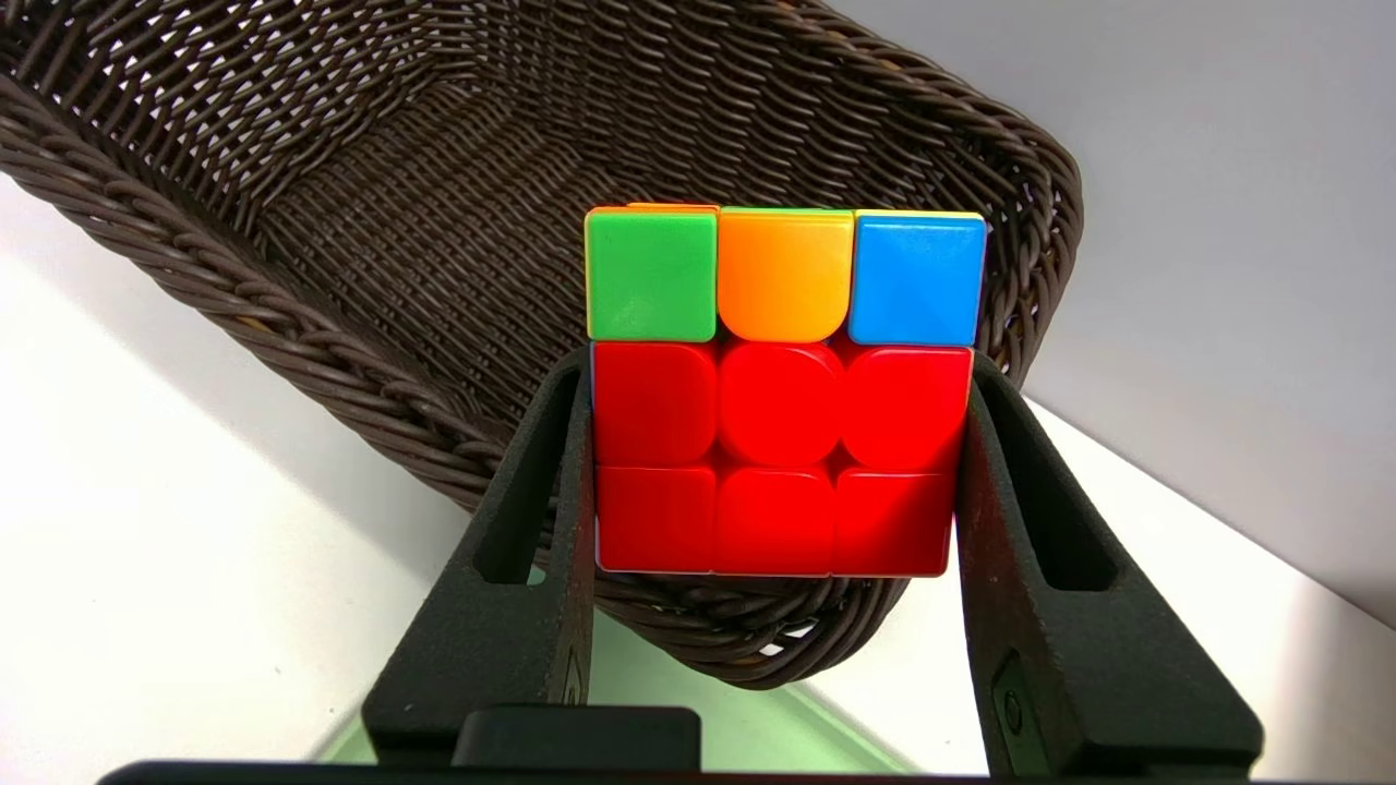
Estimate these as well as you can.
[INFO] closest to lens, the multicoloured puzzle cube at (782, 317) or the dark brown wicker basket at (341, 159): multicoloured puzzle cube
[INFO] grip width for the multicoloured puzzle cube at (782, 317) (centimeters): 6
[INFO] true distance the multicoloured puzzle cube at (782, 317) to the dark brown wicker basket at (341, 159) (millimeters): 254
